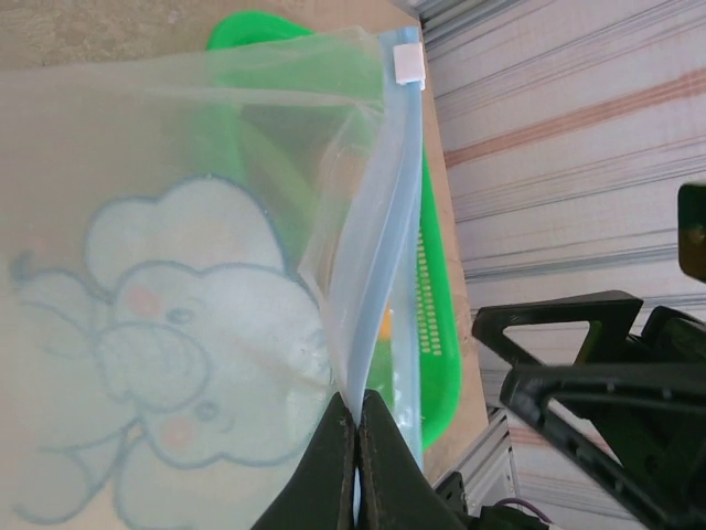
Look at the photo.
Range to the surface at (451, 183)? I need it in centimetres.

approx. 81.0 cm

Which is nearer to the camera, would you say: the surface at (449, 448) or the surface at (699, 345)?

the surface at (699, 345)

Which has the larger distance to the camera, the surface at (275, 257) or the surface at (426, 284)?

the surface at (426, 284)

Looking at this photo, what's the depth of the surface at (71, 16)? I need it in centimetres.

approx. 30.2 cm

